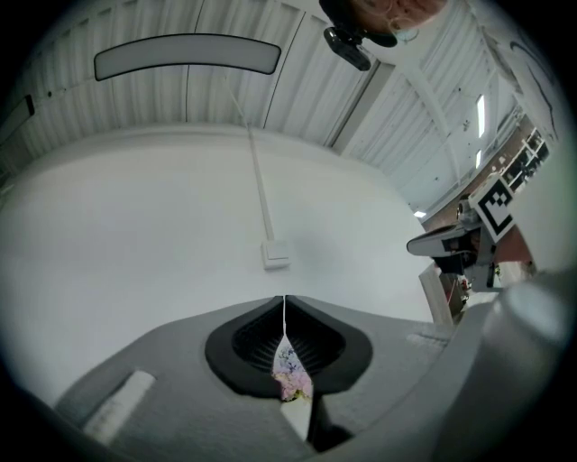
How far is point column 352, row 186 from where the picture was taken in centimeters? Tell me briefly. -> 103.9 cm, roughly.
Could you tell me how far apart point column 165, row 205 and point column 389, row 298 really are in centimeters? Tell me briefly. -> I'd say 106.3 cm.
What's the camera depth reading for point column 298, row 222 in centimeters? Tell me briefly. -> Close to 58.7 cm.
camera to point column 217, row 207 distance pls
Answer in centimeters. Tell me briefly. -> The depth is 48.0 cm.
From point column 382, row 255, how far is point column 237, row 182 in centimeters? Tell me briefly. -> They're about 87.1 cm apart.
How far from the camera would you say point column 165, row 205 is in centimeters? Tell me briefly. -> That's 40.1 cm.
